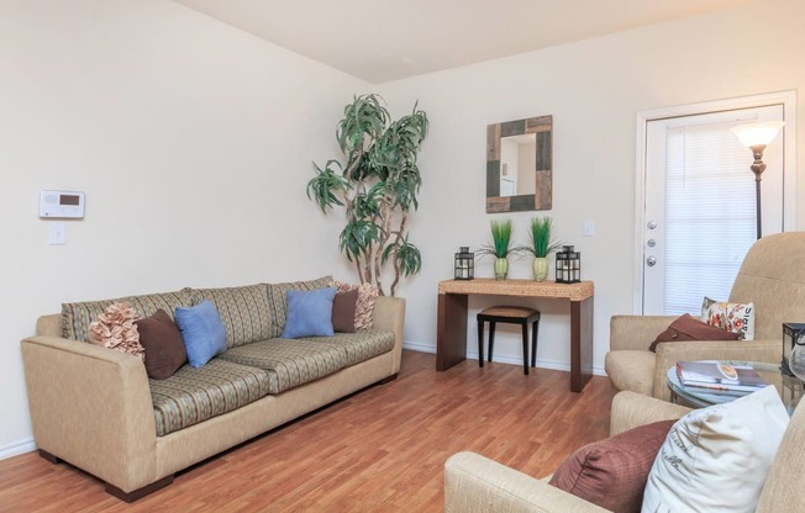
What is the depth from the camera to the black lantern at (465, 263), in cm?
419.5
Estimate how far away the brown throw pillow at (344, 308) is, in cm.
357.6
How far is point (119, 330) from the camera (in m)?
2.359
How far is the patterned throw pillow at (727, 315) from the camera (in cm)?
248.7
